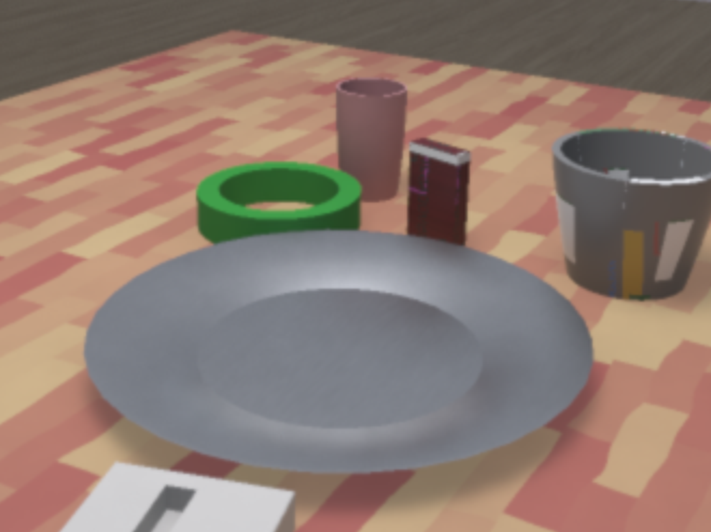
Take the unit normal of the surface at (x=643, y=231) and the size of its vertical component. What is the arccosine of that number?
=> approx. 79°
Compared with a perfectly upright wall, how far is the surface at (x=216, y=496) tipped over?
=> approx. 90°
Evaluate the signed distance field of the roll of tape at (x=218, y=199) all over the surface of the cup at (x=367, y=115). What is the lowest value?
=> approx. 1 cm
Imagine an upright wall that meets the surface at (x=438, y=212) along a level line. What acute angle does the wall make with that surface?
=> approx. 0°
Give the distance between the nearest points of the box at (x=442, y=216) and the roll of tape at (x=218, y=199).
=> approx. 3 cm
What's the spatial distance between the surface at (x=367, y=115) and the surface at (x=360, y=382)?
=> approx. 25 cm
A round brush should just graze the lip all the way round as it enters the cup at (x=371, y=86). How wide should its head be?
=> approx. 4 cm
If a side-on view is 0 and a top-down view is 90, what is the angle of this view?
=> approx. 24°
